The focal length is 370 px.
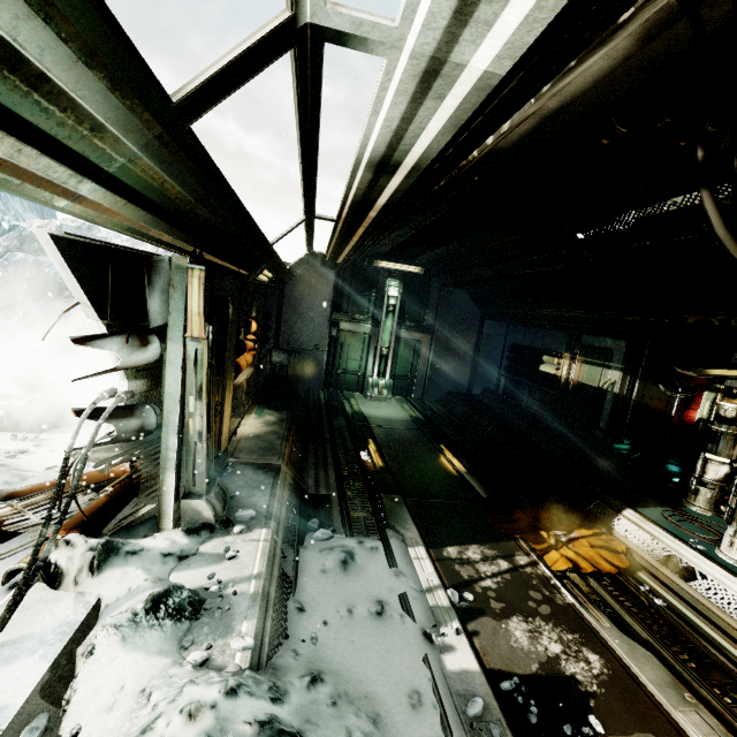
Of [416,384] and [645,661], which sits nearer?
[645,661]

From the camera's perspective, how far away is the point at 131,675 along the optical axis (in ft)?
7.39

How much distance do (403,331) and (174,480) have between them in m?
10.0

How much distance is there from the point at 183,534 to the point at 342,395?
9092 mm

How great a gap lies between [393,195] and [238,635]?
3960mm

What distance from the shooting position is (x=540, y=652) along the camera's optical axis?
3459 mm

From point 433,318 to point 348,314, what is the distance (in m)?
2.99

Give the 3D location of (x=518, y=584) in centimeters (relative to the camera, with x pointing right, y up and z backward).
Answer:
(177, -255, -434)

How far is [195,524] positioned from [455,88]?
4216 mm

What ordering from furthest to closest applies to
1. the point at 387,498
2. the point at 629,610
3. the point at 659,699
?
the point at 387,498 > the point at 629,610 > the point at 659,699

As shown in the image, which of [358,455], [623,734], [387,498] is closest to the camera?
[623,734]

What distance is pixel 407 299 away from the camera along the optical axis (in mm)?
12641

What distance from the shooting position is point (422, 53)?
162cm

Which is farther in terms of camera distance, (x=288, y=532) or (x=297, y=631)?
(x=288, y=532)

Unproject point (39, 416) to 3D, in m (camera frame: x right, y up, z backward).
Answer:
(-5.77, -0.84, -6.47)

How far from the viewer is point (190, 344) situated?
3260mm

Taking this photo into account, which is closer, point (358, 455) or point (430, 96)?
point (430, 96)

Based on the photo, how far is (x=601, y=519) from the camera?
233 inches

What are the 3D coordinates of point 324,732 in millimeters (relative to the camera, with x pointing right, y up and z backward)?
(-275, -2264, -2289)

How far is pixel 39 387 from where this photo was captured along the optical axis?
8.27 metres

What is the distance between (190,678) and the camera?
2260 millimetres

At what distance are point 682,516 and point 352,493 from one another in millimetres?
5136

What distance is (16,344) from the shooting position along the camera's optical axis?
1181 centimetres
